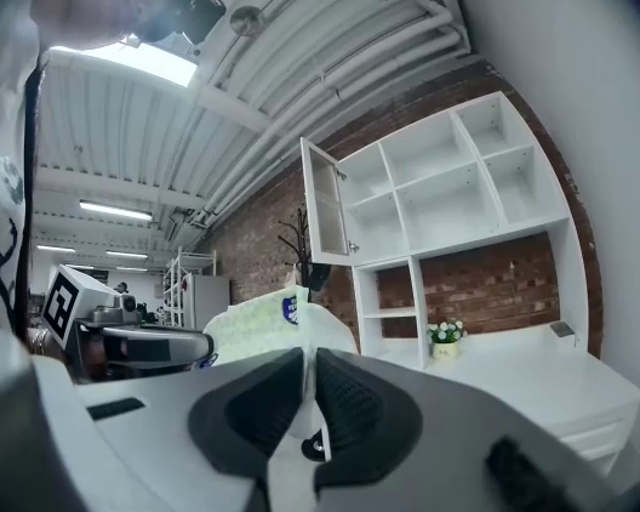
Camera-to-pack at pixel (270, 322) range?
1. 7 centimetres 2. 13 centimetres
2.
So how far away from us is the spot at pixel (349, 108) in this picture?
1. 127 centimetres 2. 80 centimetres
1.
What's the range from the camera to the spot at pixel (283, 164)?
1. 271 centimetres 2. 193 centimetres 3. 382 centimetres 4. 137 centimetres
2.
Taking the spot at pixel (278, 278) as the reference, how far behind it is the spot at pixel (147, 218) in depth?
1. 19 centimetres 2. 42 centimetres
2.
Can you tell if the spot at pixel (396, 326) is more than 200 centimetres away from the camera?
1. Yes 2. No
2.
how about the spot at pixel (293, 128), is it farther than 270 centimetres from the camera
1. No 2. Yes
1.
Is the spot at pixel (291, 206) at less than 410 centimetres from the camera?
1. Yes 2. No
1.
